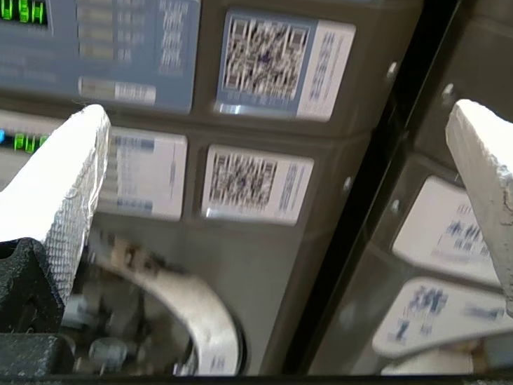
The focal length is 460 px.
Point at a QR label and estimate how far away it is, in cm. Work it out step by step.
Location: (258, 180)
Edge pixels: (205, 181), (306, 193)
Span in the image = √((306 − 205)² + (193 − 181)²) = 102 px
True span ≈ 10.0 cm
Depth = focal length × true span ÷ span in the image = 460 × 10.0 ÷ 102 = 45.1 cm
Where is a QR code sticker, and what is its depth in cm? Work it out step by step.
Location: (267, 42)
Edge pixels: (226, 52), (302, 63)
Span in the image = √((302 − 226)² + (63 − 52)²) = 77 px
True span ≈ 6.1 cm
Depth = focal length × true span ÷ span in the image = 460 × 6.1 ÷ 77 = 36.4 cm
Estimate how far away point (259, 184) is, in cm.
44.6
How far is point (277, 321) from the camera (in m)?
0.599
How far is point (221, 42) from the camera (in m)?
0.353
